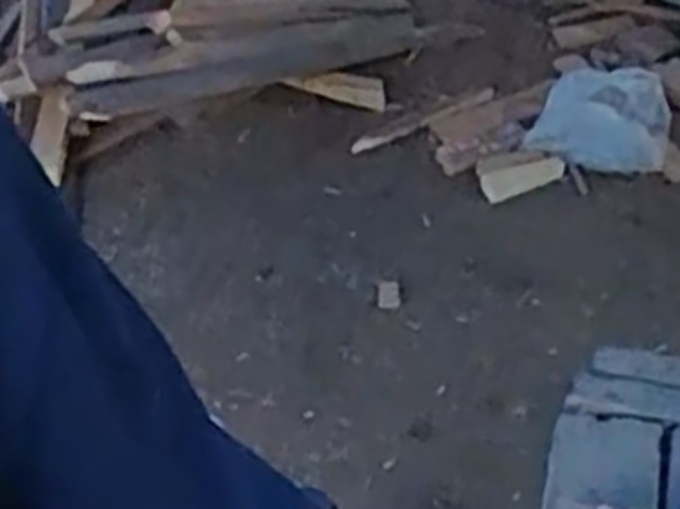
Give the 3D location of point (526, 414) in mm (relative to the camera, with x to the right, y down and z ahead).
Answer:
(225, 192, 1403)

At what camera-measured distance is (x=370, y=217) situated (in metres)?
1.737

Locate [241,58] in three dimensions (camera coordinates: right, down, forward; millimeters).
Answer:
(-160, -320, 1861)

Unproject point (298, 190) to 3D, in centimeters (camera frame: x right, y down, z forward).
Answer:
(-6.3, -9.9, 177.8)

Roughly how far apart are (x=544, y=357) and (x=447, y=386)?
0.128 metres

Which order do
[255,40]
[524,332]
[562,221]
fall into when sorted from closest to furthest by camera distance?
[524,332] → [562,221] → [255,40]

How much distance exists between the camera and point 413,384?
59.12 inches

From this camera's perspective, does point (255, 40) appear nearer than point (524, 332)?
No

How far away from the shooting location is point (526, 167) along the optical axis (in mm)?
1751

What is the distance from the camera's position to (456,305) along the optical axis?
1.541m

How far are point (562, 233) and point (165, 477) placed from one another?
1438mm

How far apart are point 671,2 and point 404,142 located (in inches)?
20.77

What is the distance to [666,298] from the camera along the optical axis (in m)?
1.560

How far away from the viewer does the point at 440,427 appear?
1.442m

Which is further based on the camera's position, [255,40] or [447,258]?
[255,40]

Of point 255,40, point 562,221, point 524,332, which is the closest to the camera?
point 524,332

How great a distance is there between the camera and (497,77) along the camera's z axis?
6.475ft

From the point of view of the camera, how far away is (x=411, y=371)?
4.979ft

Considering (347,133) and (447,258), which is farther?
(347,133)

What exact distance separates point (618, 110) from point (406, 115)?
13.17 inches

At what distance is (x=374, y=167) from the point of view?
180.2cm

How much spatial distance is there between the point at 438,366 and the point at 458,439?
112 mm

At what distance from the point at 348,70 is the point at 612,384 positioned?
4.123 feet
